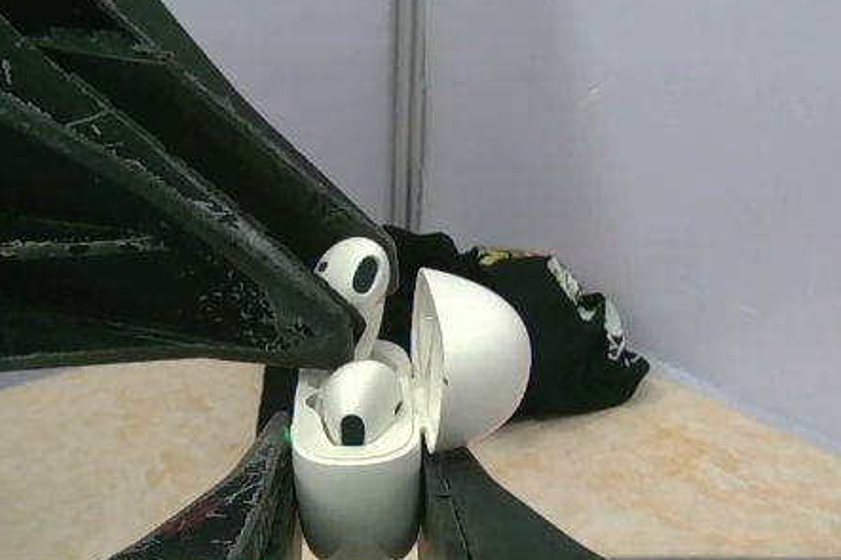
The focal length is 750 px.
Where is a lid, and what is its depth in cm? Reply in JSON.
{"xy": [469, 335], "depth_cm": 11.5}
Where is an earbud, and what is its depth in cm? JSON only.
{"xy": [359, 395], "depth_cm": 11.6}
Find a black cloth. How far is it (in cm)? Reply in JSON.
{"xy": [587, 371], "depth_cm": 64.8}
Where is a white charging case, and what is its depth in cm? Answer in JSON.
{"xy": [464, 376], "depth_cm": 11.2}
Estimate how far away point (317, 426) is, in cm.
11.8
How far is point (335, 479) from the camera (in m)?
0.11
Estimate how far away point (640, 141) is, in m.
0.70
